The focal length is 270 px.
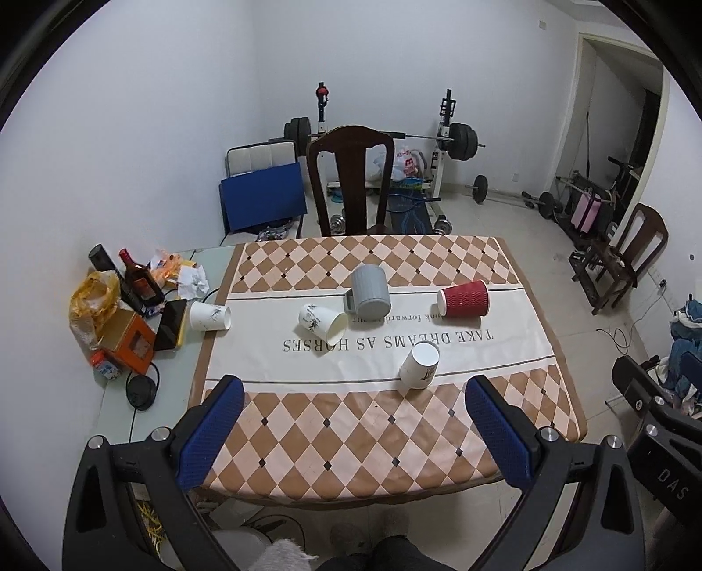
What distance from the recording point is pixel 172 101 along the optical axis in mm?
590

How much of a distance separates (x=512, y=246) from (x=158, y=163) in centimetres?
229.5

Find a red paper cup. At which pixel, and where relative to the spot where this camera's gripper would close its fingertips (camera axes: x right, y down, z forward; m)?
[463,299], offset (0.237, -0.030, 0.410)

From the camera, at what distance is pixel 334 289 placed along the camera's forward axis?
2.113ft

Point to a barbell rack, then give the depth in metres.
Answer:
(443,136), 1.739 metres

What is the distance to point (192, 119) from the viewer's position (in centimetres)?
76.4

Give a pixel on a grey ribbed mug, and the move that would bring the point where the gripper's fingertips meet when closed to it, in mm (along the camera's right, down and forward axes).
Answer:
[371,291], offset (37, -46, 411)

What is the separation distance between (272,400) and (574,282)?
7.466ft

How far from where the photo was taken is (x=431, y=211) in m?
2.053

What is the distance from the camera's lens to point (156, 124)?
556 mm

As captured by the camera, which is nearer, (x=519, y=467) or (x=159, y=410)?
(x=519, y=467)

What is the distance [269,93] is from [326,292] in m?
1.963

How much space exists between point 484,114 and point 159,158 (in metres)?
2.421

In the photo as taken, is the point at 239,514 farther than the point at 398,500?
Yes

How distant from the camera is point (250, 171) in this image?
1238mm

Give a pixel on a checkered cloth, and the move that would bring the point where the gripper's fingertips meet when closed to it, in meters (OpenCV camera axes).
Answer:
(518, 351), offset (0.375, 0.089, 0.387)

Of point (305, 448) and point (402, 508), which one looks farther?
point (402, 508)

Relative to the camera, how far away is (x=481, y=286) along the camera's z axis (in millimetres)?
540

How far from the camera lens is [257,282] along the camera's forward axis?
0.659 metres

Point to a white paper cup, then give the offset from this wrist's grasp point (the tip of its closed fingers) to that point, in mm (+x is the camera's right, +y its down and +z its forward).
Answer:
[420, 364], offset (111, 77, 295)

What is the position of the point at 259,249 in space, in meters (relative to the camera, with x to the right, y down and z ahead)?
(-0.274, -0.139, 0.742)

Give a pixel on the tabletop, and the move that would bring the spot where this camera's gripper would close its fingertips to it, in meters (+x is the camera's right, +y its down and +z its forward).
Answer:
(351, 447), offset (-0.003, 0.222, 0.277)

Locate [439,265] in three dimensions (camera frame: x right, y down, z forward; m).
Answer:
(0.234, -0.087, 0.698)
